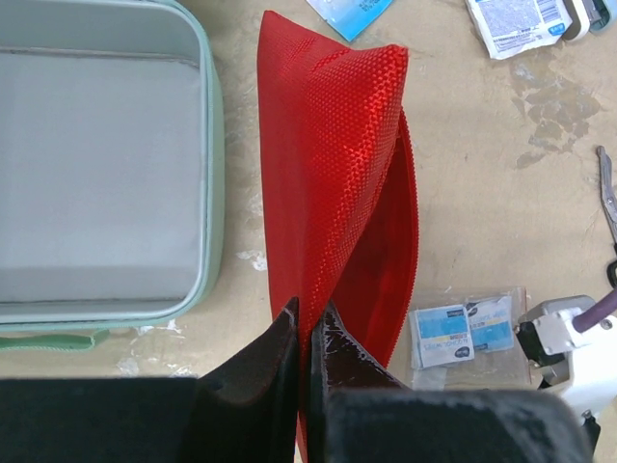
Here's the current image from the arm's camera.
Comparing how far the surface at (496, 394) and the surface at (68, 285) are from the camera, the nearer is the surface at (496, 394).
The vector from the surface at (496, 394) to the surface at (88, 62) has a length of 41 centimetres.
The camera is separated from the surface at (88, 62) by 36 centimetres.
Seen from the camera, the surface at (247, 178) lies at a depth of 37 centimetres.
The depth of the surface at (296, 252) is 12 centimetres.
